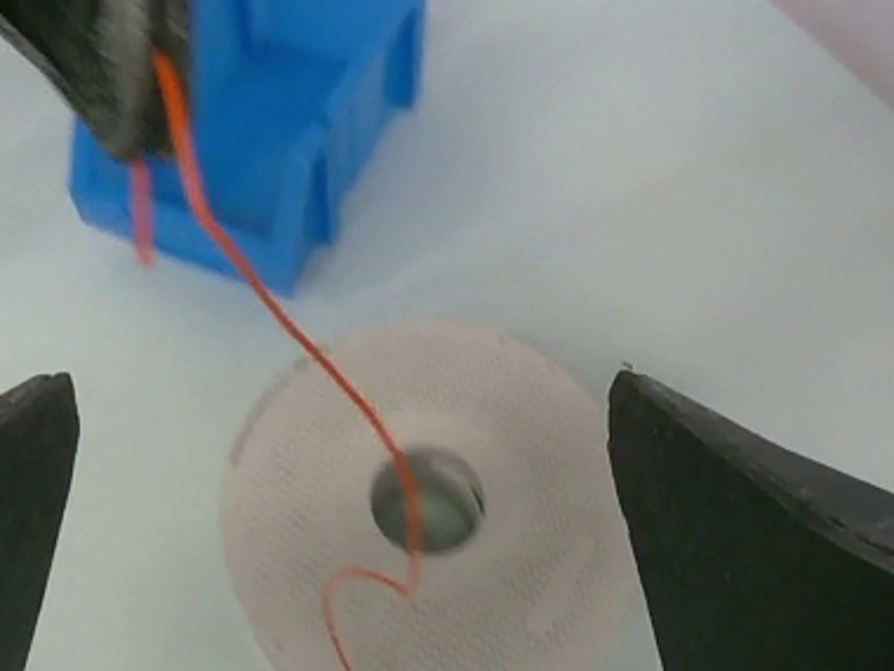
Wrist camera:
Measured from the fingertips, the spool is 12 inches away.
